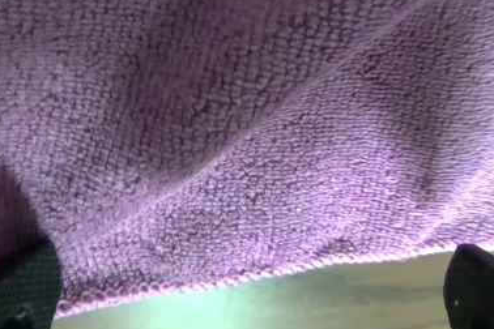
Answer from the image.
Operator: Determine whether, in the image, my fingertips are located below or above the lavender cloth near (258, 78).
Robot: below
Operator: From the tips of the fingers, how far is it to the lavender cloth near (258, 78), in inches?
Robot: 1.7
